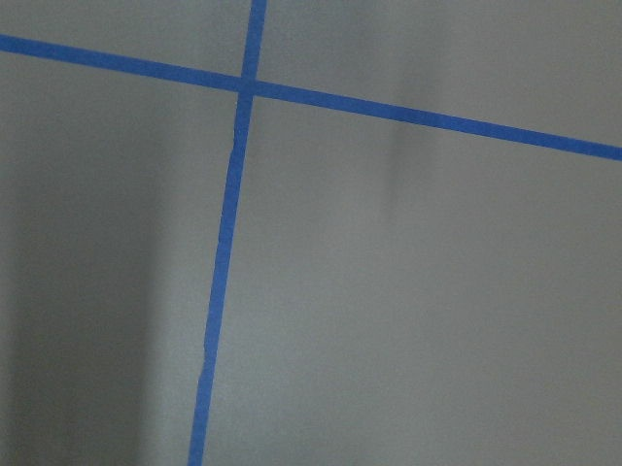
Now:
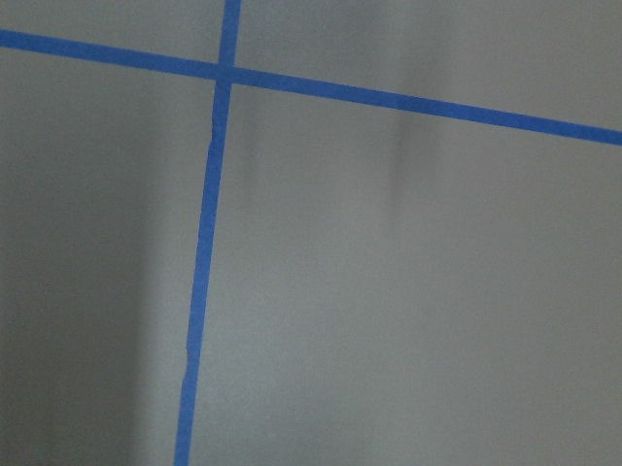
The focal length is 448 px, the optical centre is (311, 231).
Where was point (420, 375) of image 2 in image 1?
[426, 377]
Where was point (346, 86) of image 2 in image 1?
[360, 100]
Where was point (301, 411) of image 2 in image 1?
[312, 410]
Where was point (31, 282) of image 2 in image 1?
[58, 280]
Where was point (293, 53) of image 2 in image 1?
[312, 69]
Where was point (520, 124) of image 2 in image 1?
[523, 139]
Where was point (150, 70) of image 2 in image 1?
[177, 81]
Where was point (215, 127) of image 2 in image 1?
[236, 136]
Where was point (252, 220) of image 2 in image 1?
[269, 225]
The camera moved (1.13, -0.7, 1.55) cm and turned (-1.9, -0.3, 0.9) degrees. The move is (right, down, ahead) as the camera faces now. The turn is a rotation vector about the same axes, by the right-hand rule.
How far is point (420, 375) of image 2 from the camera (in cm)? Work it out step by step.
Match in image 1: (426, 377)
Lens distortion: small
Without the rotation = (426, 377) rotated by (1.9, 0.3, -0.9) degrees = (429, 359)
Shift in y = 359 − 375 = -16 px
Pixels from centre = 359 − 231 = 128 px
Depth = (focal length × move down − pixels from centre × move ahead) ÷ shift = (448 × (-0.7) − 128 × 1.55) ÷ (-16) = (-313.6 − 198.4) ÷ (-16) = -512 ÷ (-16) = 32.0 cm
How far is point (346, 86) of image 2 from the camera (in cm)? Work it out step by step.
Match in image 1: (360, 100)
Lens distortion: small
Without the rotation = (360, 100) rotated by (1.9, 0.3, -0.9) degrees = (361, 83)
Shift in x = 361 − 346 = 15 px
Pixels from centre = 361 − 311 = 50 px
Depth = (focal length × move right − pixels from centre × move ahead) ÷ shift = (448 × 1.13 − 50 × 1.55) ÷ 15 = (506.24 − 77.5) ÷ 15 = 428.74 ÷ 15 = 28.6 cm
